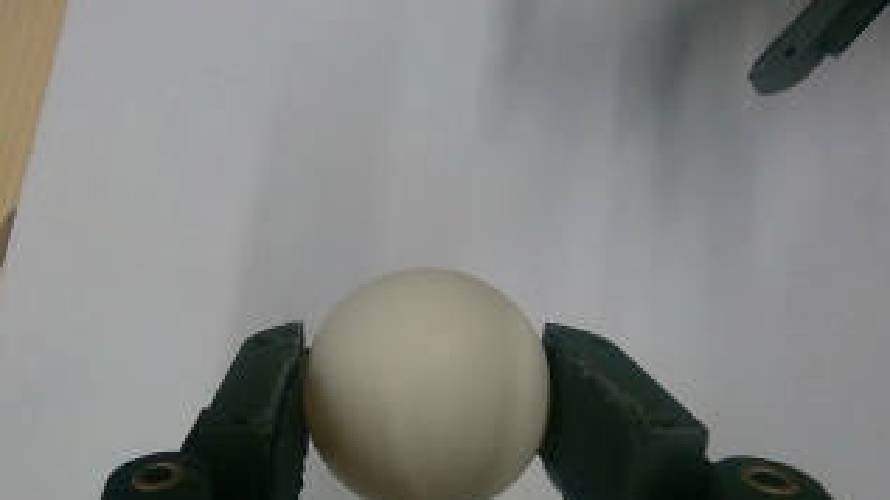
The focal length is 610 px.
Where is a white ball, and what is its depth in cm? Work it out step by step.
Pixel: (425, 369)
Endpoints: (304, 393), (548, 393)
Size in the image = 548 - 304 = 244 px
Physical size ≈ 3.4 cm
Depth = focal length · physical size / size in the image = 610 · 3.4 / 244 = 8.5 cm
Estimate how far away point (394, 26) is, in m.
0.349
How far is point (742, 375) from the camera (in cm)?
26.0
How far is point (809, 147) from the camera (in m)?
0.271
